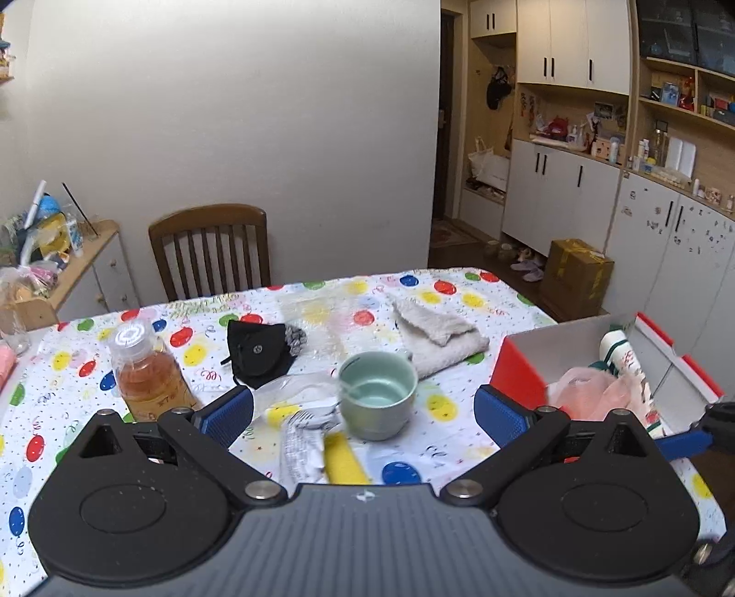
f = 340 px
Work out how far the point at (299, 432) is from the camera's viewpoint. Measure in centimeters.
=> about 30.4 centimeters
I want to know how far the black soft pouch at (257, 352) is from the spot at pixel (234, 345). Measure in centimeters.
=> about 4.8 centimeters
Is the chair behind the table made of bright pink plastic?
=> No, it is brown and appears wooden.
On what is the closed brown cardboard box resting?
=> On the floor.
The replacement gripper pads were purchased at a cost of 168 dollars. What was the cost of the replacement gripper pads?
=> 168 dollars.
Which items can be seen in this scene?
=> The scene shows a table with a patterned cover, a jar, a black pouch, a pale green bowl-like container, a cloth, an open box, a chair and several cabinets.
